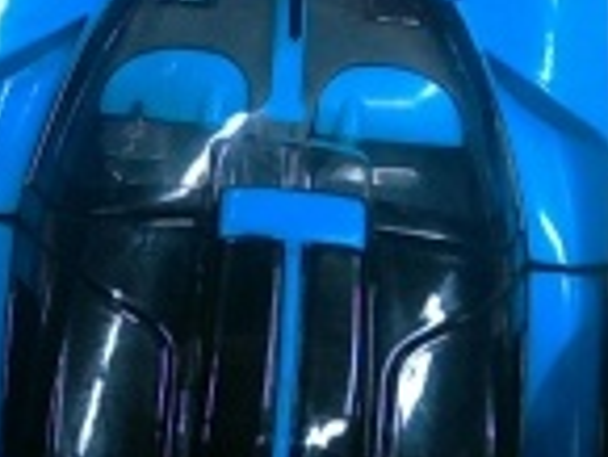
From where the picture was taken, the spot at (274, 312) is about 7.2 centimeters away.
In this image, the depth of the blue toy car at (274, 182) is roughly 7.5 centimeters.
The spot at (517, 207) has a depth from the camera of 8.1 centimeters.
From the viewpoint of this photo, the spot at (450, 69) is 8.1 centimeters away.
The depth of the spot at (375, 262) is 7.5 centimeters.
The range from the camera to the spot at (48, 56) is 7.6 centimeters.
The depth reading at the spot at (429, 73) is 8.1 centimeters.
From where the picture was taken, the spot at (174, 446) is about 7.1 centimeters away.
